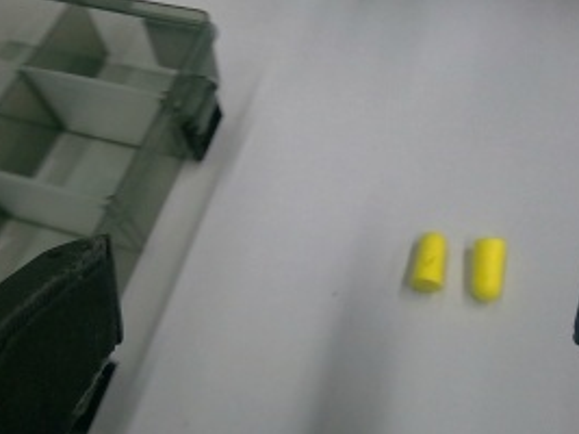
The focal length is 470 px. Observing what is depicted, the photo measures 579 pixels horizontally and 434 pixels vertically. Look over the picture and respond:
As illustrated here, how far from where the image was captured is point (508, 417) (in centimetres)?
17.0

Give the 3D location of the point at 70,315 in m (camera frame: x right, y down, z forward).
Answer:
(-0.033, 0.015, 0.071)

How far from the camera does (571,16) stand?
0.26 meters

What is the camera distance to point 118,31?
8.94 inches

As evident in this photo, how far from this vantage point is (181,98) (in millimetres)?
193

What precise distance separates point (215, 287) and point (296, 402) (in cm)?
5.6

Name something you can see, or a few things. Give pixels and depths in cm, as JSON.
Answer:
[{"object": "cylinders", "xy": [430, 263], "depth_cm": 18.5}, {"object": "box", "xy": [9, 144], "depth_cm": 20.0}]

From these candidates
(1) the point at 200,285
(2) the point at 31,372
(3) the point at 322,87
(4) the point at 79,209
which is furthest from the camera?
(3) the point at 322,87

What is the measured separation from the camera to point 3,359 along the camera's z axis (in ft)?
0.19

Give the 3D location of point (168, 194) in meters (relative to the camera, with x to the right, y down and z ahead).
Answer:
(-0.054, -0.010, 0.211)

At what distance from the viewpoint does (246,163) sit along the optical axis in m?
0.22

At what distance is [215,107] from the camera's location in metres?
0.22

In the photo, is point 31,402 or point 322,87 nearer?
point 31,402

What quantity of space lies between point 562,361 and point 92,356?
0.17 metres

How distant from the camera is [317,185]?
0.708 feet

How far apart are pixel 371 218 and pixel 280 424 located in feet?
0.30

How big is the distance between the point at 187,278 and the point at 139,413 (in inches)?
2.11

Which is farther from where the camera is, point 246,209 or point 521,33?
point 521,33
